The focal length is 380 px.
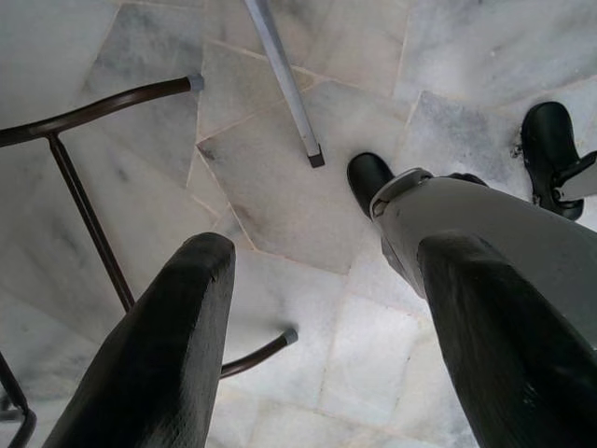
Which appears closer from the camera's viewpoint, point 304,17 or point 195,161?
point 304,17

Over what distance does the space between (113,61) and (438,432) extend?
88.5 cm

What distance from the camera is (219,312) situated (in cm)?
8.6

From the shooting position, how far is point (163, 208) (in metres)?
0.67

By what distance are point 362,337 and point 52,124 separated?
1.934 feet

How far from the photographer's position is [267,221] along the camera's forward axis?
2.154 feet

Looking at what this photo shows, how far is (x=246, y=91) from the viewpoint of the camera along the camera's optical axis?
2.011 ft

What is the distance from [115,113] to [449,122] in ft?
1.80

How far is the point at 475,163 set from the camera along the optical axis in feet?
2.01

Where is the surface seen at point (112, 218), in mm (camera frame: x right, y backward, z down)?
(-340, -677, -13)

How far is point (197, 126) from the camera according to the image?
63.2 cm

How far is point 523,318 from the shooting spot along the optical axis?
63 mm

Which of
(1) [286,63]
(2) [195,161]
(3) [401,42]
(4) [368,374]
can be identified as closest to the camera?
(1) [286,63]

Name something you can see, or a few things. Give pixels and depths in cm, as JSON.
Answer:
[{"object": "marble floor", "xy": [279, 205], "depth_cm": 64.9}, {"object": "grey rack leg", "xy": [284, 83], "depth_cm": 44.7}]

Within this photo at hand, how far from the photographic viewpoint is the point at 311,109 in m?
0.61

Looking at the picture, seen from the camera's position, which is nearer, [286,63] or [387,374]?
[286,63]

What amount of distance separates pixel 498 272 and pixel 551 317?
0.01 m

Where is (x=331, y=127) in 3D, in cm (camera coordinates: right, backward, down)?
(4.6, -61.5, -16.0)
